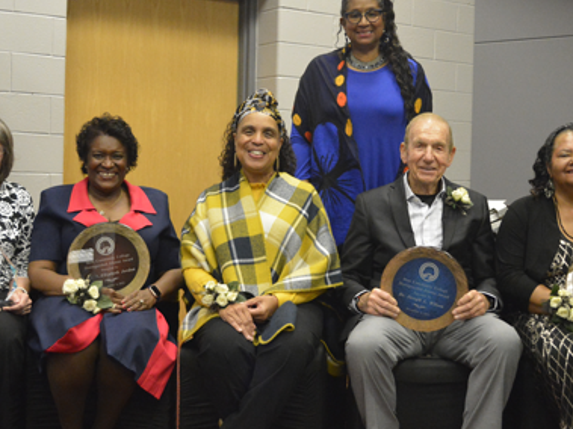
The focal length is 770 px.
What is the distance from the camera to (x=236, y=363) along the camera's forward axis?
2447 millimetres

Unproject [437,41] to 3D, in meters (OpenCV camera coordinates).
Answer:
(1.04, -1.19, 5.31)

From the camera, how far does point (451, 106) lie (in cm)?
540

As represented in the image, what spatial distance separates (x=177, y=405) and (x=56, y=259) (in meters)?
0.69

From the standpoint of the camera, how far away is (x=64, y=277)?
108 inches

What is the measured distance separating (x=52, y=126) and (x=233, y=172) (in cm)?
161

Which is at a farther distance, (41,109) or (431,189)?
(41,109)

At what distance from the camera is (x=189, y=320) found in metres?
2.66

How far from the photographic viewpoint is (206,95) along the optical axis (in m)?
4.84

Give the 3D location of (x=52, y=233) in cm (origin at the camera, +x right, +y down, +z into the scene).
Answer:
(-85, 7, 280)

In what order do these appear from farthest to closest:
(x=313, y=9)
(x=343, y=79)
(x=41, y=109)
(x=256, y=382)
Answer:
(x=313, y=9), (x=41, y=109), (x=343, y=79), (x=256, y=382)

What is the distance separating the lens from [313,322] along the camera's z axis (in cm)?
262

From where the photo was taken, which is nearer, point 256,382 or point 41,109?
point 256,382

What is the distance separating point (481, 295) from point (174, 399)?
44.1 inches

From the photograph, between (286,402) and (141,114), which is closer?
(286,402)

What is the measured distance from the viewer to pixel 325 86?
3035mm

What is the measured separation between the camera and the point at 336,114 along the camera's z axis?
9.91 ft

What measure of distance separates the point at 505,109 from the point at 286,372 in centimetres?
348

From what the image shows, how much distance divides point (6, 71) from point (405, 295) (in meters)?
2.51

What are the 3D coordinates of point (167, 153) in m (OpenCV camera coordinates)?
(-0.73, -0.38, 4.72)

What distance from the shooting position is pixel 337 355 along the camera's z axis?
273 centimetres

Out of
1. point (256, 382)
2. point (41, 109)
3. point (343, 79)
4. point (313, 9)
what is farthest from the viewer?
point (313, 9)

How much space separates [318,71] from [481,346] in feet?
4.13
